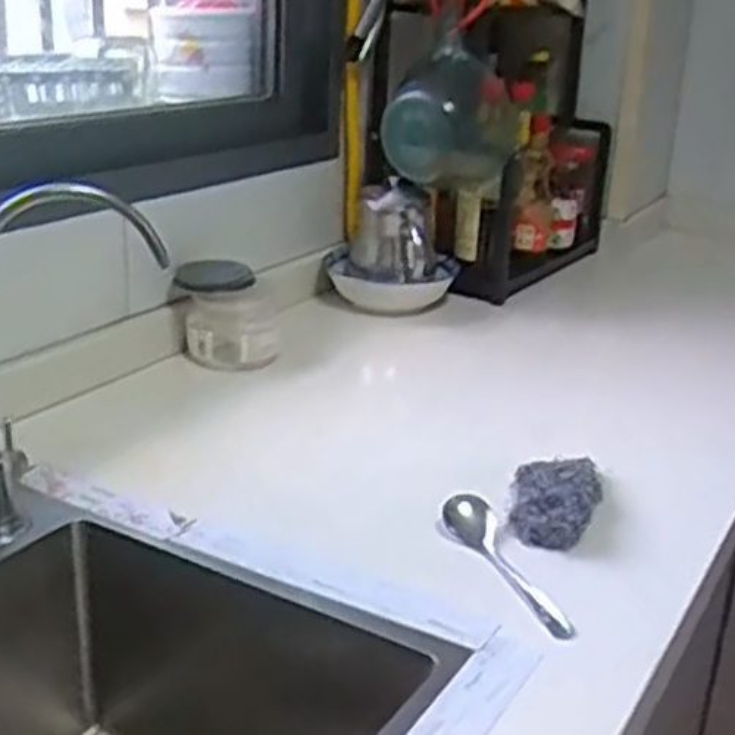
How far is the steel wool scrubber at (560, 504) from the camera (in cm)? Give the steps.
Opposite edges: (510, 496), (602, 496)
Real size ≈ 7.3 cm
Size in pixels = 602 - 510 = 92 px
Focal length ≈ 1010 px
Distance from the camera = focal length × real size / size in pixels = 1010 × 7.3 / 92 = 80.1 cm
